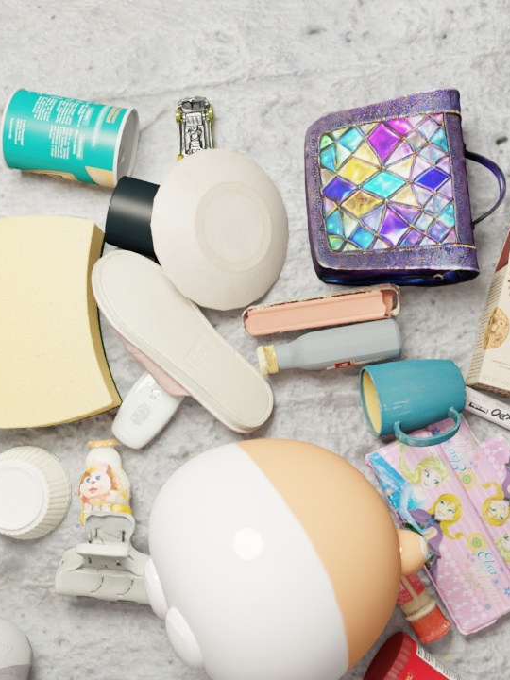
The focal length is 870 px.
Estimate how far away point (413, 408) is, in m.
0.942
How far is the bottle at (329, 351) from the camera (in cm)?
101.3
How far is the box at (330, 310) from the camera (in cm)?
101.3
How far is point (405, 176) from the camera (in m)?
0.930
